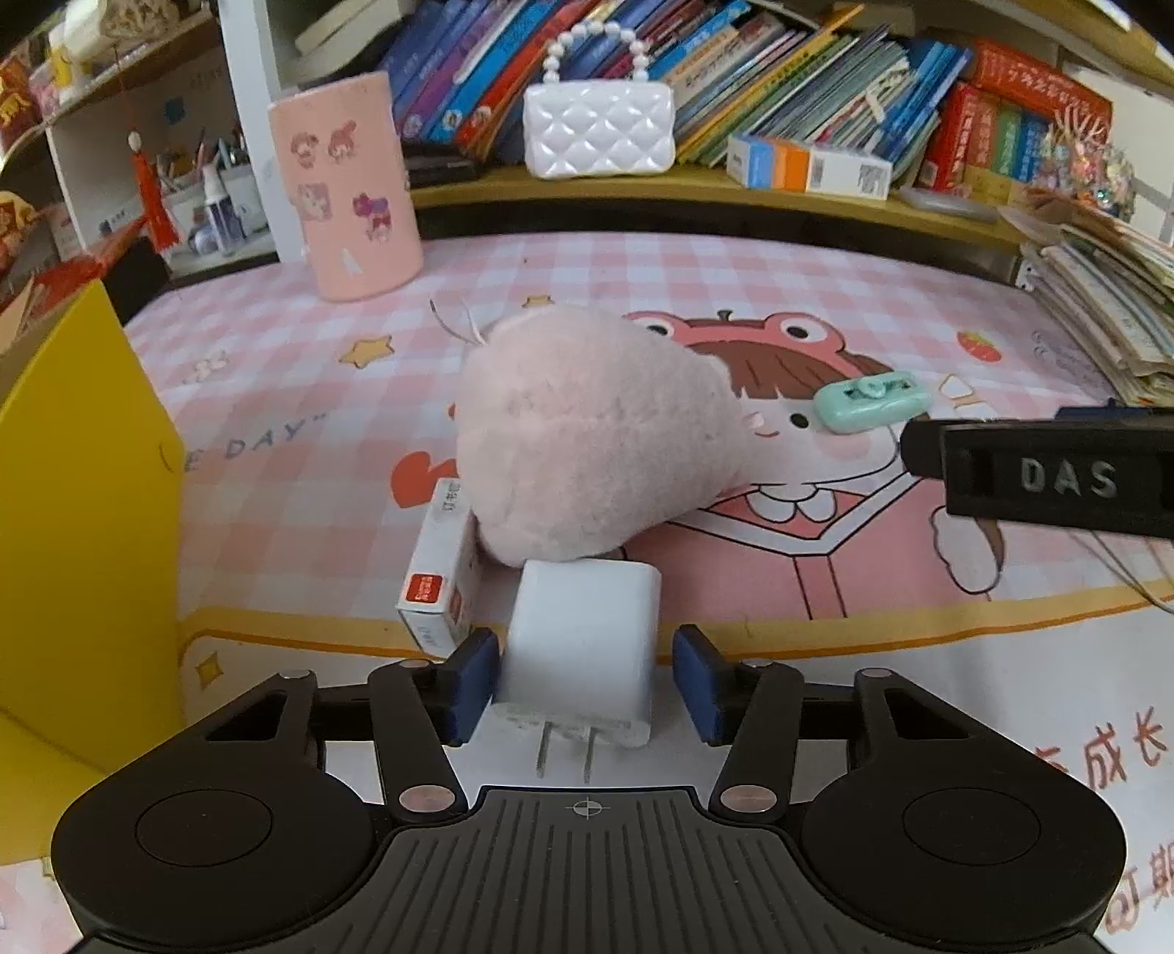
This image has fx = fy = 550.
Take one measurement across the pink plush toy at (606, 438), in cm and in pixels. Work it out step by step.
True span: about 7.1 cm
Endpoints: (546, 305), (647, 529)
Span in the image = sqrt((647 - 546)^2 + (529 - 305)^2) = 246 px
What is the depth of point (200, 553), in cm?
20.2
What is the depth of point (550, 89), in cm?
33.9
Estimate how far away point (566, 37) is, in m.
0.319
